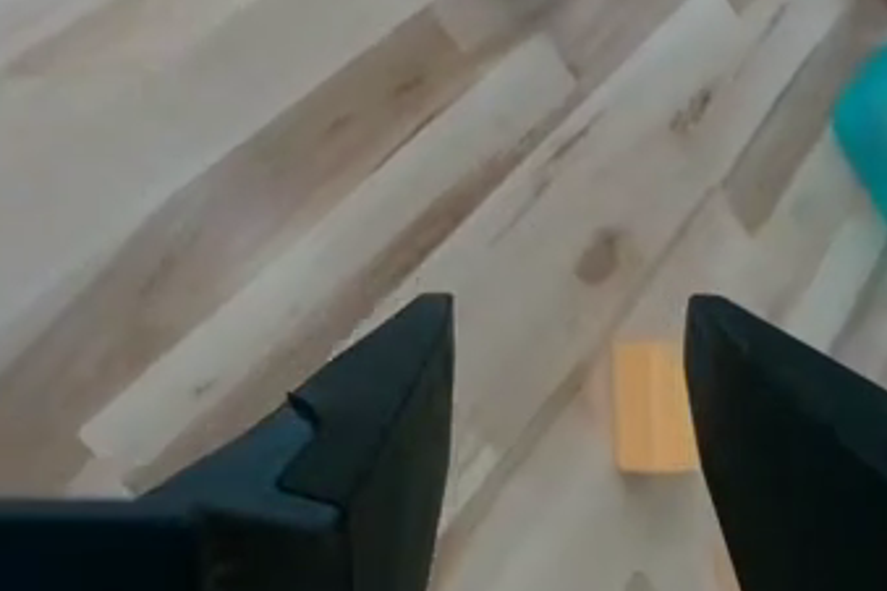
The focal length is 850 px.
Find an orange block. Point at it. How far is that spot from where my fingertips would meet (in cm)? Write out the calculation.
Where the fingertips would meet: at (584, 339), depth: about 11.0 cm
Orange block: at (652, 406), depth: about 40.4 cm
Forward = object depth - fingertip depth = 40.4 - 11.0 = 29.4 cm
Right of the fingertips: about 6.0 cm
Down from the fingertips: about 8.4 cm
Distance = sqrt(forward^2 + right^2 + down^2) = sqrt(29.4^2 + 6.0^2 + 8.4^2) = 31.2 cm
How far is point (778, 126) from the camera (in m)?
0.539
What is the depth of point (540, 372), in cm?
39.9
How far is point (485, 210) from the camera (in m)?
0.401
